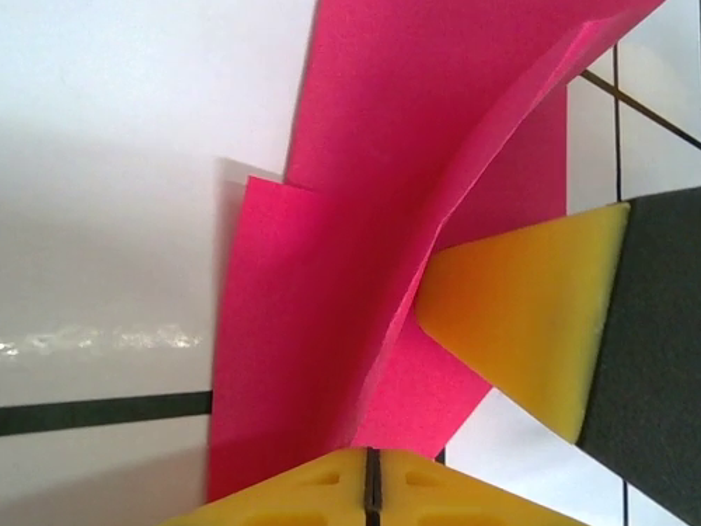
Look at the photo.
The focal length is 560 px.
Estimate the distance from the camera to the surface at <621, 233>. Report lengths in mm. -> The surface at <621, 233> sits about 77 mm away.
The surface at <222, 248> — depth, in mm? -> Close to 98 mm.
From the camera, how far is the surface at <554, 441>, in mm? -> Approximately 163 mm.
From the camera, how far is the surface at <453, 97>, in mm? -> 126 mm, roughly.
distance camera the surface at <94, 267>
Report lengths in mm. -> Close to 84 mm.
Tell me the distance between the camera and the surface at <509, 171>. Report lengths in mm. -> 149 mm or so.
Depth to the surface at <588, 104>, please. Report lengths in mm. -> Looks like 190 mm.
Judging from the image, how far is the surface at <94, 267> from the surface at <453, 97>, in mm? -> Around 84 mm.
